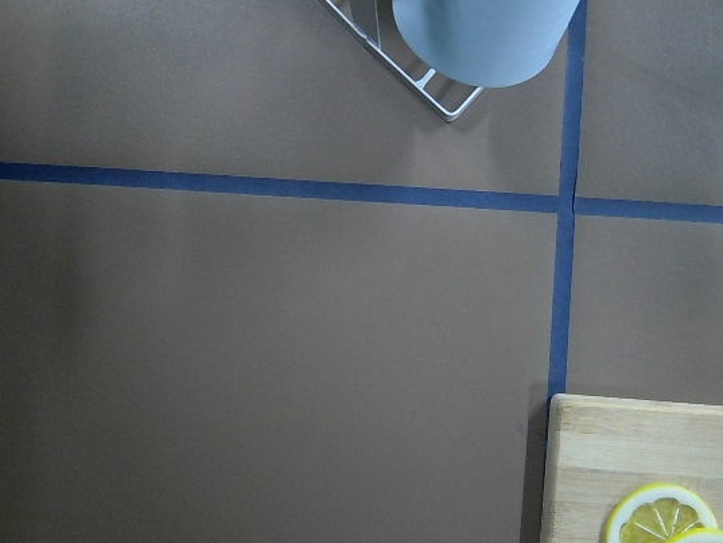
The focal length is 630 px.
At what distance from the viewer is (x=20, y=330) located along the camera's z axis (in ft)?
1.199

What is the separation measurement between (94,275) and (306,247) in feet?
0.400

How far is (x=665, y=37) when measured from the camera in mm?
349

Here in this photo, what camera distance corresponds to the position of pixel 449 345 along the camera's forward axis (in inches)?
13.88

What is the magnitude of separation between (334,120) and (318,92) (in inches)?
0.74

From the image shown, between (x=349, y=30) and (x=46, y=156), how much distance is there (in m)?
0.189

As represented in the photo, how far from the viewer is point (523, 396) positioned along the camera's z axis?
35.0cm

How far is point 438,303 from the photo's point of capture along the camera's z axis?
353 millimetres

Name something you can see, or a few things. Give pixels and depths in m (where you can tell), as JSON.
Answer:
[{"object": "white wire rack", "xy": [431, 92]}, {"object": "matte brown paper table cover", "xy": [222, 373], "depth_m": 0.359}]

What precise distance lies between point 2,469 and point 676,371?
1.262 ft

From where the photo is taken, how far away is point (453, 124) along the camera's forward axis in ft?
1.162

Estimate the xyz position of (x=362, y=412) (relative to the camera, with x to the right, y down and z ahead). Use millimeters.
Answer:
(1, 79, 355)

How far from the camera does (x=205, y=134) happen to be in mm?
362

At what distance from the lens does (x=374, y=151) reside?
0.356 m

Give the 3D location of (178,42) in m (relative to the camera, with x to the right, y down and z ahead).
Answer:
(-0.106, -0.133, 0.363)
